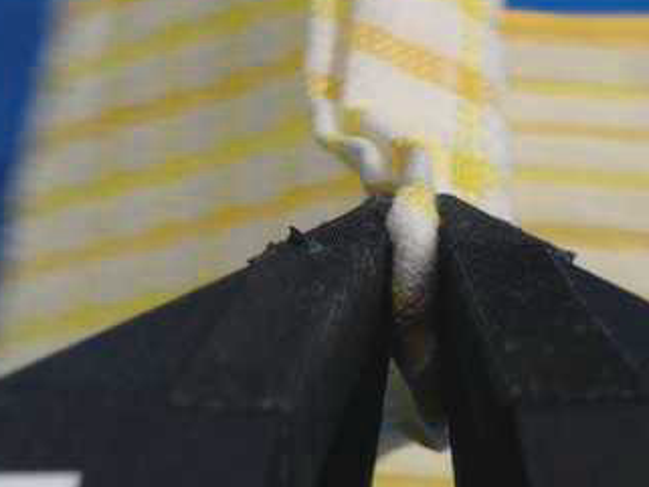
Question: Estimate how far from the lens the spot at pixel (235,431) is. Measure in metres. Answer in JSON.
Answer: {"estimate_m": 0.079}

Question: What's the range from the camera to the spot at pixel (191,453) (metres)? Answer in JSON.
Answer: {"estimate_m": 0.077}

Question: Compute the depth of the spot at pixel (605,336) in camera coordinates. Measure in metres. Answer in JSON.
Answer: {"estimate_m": 0.094}

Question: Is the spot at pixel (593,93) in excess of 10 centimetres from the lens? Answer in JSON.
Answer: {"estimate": true}

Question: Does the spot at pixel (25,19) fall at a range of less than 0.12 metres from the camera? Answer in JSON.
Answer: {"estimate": false}

